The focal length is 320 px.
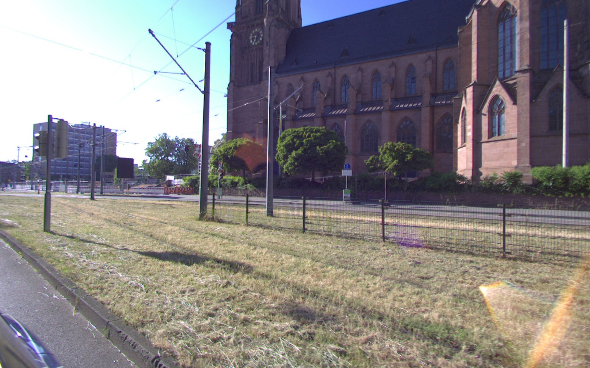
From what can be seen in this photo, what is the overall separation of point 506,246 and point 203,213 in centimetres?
1261

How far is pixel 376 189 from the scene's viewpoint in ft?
103

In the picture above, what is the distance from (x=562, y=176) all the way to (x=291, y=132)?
79.1 feet

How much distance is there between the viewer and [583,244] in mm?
8696

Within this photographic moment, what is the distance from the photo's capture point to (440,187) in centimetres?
2796

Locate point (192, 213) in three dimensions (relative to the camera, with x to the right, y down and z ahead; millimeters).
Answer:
(-5110, 1425, 15986)

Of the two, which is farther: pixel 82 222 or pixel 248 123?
pixel 248 123

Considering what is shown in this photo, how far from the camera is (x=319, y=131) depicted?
36.9 m

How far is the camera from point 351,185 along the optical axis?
33058 mm

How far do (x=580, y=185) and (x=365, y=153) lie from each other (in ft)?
85.0

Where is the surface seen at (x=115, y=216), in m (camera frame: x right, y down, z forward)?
(-7.95, 1.38, 14.16)

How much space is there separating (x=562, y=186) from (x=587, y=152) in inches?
279

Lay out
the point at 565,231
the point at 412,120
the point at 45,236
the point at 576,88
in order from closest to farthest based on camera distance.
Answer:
the point at 45,236 < the point at 565,231 < the point at 576,88 < the point at 412,120

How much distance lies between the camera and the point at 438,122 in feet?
138

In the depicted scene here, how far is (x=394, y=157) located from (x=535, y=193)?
10.6 m

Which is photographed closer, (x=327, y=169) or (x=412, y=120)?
(x=327, y=169)

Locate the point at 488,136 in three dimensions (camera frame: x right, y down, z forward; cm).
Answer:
(1872, -447, 3171)

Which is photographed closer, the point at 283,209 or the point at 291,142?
the point at 283,209

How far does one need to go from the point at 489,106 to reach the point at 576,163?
8.48 meters

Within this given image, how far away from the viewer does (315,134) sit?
35745 mm

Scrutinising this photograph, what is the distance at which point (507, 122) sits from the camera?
30.1 metres

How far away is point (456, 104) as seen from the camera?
37.6 metres

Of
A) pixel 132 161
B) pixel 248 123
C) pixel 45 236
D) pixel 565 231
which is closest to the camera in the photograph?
pixel 45 236
